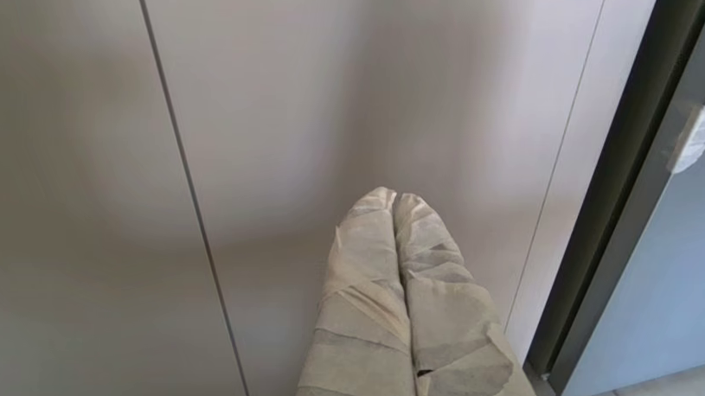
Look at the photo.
From where the camera is, is the spot at pixel (148, 360) the more distant one compared to the spot at pixel (32, 102)?
[1] No
[2] Yes
[2] Yes
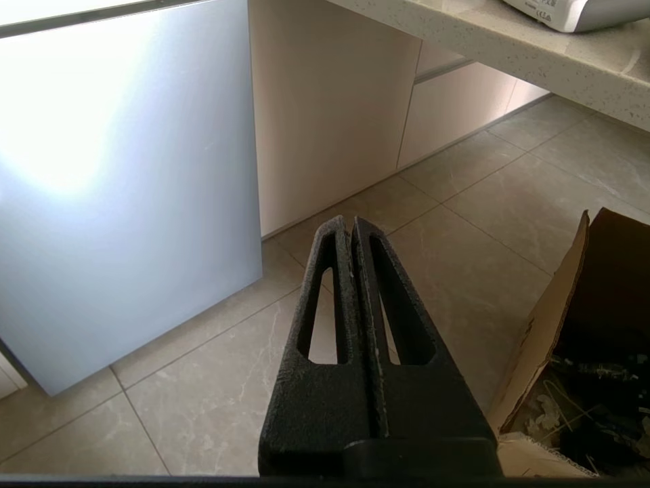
From where the camera is, is the open cardboard box near (642, 325) the more distant one compared to the floor tiles near (473, 271)?
[1] Yes
[2] No
[2] No
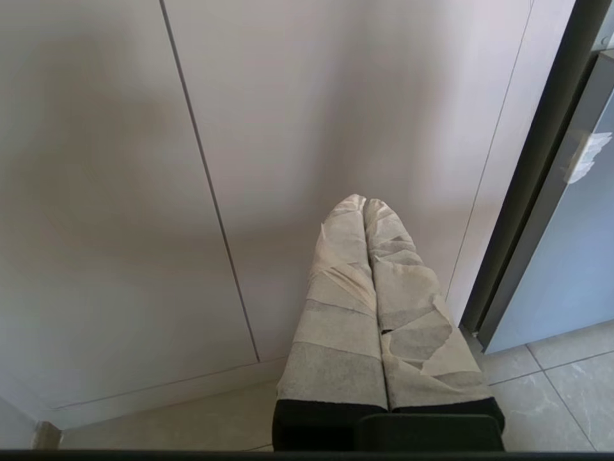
From where the camera is, is the spot at pixel (608, 221) the more distant one compared to the spot at pixel (476, 90)?
[1] Yes
[2] No
[1] Yes
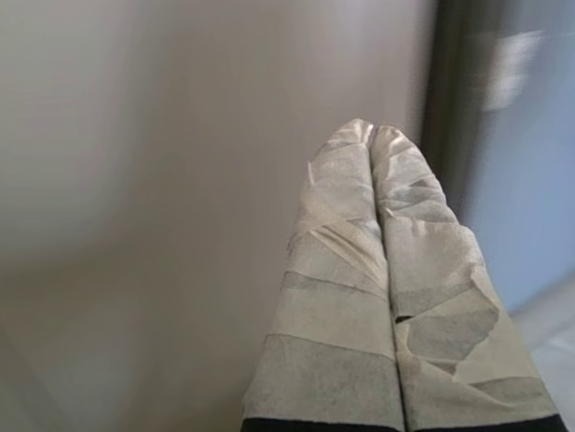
From where the camera is, is the spot at pixel (61, 157) the more distant one compared to the spot at pixel (446, 62)?
[1] No
[2] Yes
[1] No
